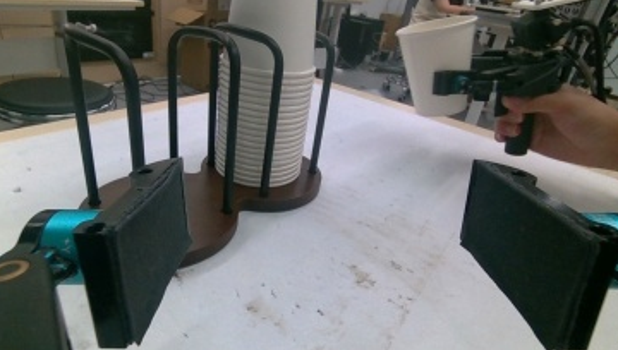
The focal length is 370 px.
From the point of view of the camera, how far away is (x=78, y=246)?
0.06m

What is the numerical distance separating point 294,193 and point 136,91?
0.16 meters

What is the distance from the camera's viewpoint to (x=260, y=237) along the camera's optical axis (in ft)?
0.87

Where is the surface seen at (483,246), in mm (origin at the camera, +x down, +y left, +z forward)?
(19, -45, 98)

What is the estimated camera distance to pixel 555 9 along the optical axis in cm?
36.0

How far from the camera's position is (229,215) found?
266mm

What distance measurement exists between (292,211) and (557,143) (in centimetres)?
29.7

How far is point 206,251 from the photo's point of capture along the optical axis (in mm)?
235

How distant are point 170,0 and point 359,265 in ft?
9.50

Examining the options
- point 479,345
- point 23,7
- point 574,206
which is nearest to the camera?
point 479,345

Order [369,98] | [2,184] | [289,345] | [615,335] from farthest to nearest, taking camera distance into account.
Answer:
[369,98] → [2,184] → [615,335] → [289,345]

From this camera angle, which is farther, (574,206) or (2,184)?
(574,206)

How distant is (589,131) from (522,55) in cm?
9.6

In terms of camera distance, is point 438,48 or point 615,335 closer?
point 615,335

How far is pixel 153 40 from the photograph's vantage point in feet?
8.65

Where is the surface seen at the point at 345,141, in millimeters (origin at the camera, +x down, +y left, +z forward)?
(-41, -44, 457)

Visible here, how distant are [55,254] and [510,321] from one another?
0.812 ft

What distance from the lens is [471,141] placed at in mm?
539

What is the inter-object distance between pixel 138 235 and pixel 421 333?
18.7 cm

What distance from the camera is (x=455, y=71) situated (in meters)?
0.38

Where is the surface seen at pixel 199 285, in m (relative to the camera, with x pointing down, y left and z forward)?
(0.065, 0.065, 0.216)

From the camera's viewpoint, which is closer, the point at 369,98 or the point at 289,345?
the point at 289,345

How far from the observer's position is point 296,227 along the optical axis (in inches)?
11.18
